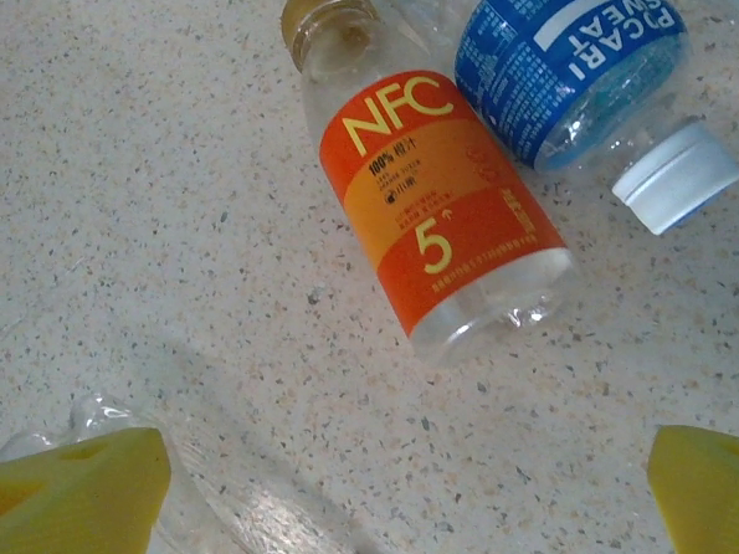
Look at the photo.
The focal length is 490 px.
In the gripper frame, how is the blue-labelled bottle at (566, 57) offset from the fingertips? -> right 46 mm / up 66 mm / forward 83 mm
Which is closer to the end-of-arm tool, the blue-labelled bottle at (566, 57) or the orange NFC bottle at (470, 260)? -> the orange NFC bottle
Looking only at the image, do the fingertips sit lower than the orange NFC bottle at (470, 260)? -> yes
